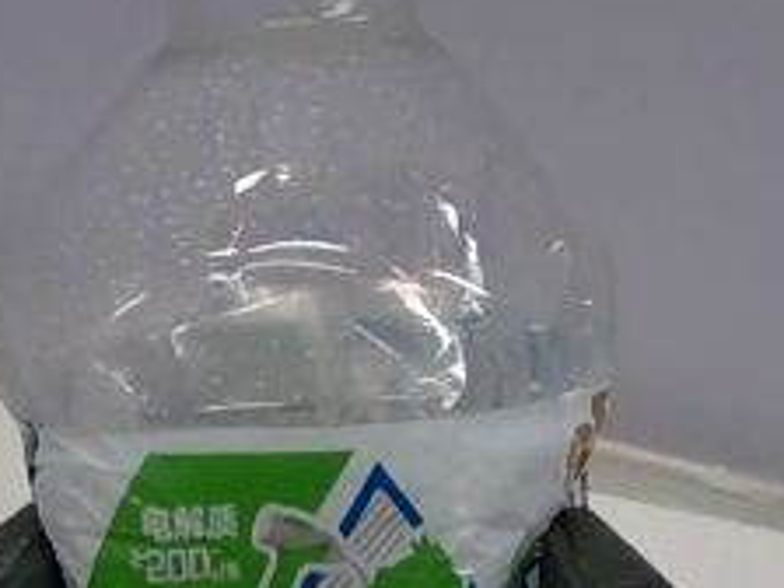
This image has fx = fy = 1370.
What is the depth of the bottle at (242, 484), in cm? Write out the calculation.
Physical size ≈ 5.3 cm
Edge pixels: (36, 484), (579, 484)
Size in pixels = 579 - 36 = 543 px
Distance = focal length * physical size / size in pixels = 1370 * 5.3 / 543 = 13.4 cm
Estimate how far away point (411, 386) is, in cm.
12.3
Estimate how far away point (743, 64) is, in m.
0.572
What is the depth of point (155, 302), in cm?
12.3
